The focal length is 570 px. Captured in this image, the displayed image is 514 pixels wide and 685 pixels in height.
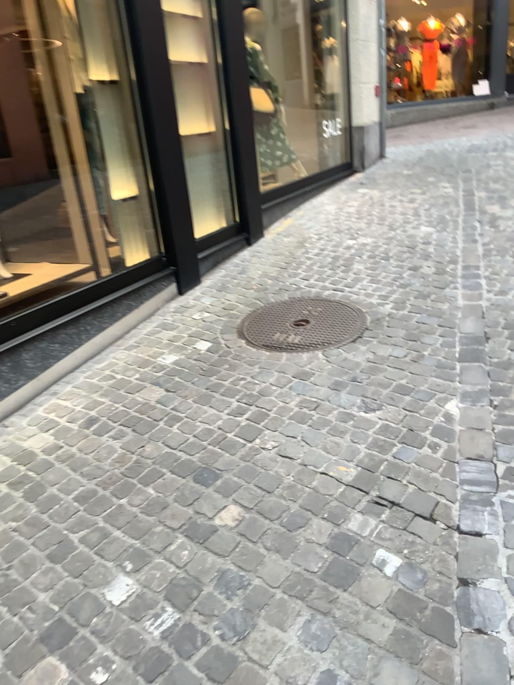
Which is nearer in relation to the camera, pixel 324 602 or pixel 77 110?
pixel 324 602

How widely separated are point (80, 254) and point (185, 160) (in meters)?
1.02

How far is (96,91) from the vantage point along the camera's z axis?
3.76 metres

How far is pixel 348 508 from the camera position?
1.95m

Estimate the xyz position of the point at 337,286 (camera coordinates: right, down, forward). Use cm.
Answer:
(55, -33, 381)

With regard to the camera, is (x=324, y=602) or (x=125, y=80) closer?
(x=324, y=602)

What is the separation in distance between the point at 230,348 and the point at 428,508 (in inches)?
60.2

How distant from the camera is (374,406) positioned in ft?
8.16

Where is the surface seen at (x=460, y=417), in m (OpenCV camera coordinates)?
(0.85, 0.34, 2.35)

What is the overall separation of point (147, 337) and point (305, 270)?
1.33 metres

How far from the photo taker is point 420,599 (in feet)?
5.28

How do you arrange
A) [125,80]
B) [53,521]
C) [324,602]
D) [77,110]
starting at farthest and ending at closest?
[77,110]
[125,80]
[53,521]
[324,602]

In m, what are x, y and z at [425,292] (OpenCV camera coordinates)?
(1.07, -0.27, 3.57)

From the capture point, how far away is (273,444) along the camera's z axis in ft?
7.59

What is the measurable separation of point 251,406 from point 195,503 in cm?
63

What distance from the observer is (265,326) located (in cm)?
336

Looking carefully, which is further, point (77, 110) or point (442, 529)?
point (77, 110)

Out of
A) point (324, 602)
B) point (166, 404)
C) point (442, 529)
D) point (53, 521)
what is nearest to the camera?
point (324, 602)

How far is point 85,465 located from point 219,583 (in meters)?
0.86

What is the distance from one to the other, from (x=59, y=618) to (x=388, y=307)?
8.02 feet

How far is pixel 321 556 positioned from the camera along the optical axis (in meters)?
1.77

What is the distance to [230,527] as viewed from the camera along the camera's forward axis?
1929mm

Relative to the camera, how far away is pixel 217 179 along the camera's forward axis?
14.8 feet
